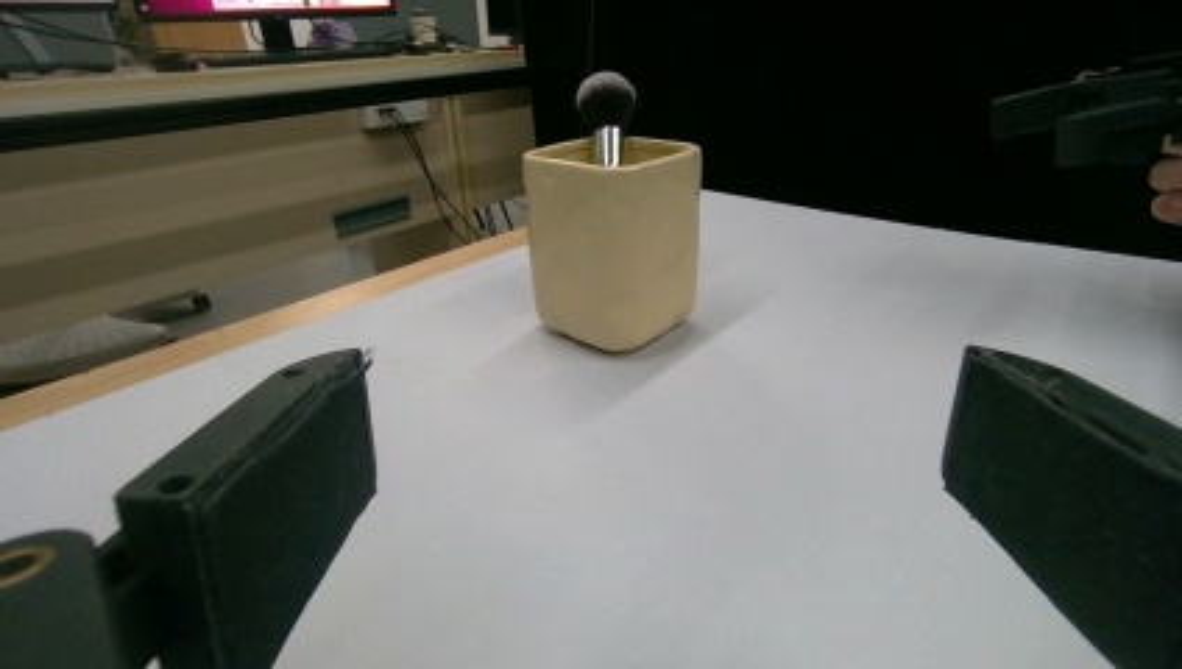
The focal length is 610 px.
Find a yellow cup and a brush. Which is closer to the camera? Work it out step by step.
Yellow cup: pixel (614, 216), depth ≈ 31.4 cm
Brush: pixel (606, 98), depth ≈ 36.4 cm
Depths: 31.4 < 36.4
Closer: yellow cup
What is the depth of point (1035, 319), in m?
0.38
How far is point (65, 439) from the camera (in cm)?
30.6
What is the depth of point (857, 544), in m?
0.22
